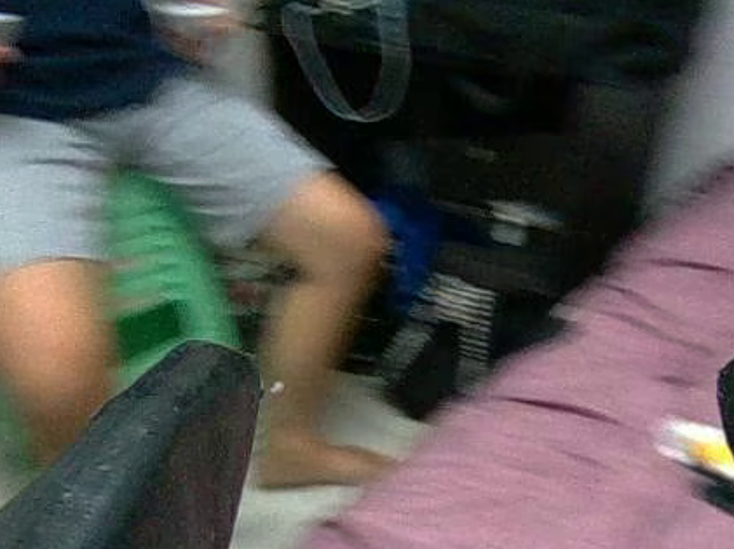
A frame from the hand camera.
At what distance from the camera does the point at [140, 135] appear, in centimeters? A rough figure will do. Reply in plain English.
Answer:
That's 96 cm.
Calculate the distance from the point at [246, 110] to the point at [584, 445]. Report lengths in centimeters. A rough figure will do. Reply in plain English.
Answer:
~64 cm
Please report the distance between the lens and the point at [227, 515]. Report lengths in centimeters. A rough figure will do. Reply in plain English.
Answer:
About 9 cm from the camera.
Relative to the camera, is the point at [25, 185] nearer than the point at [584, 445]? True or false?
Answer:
false
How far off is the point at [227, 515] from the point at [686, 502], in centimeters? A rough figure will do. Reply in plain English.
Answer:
It's about 57 cm.
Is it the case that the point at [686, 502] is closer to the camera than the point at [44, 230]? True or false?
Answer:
true
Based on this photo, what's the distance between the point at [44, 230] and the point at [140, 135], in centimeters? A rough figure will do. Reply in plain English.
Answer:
Estimated: 21 cm.
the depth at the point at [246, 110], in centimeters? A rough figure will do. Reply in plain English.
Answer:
Depth: 100 cm.
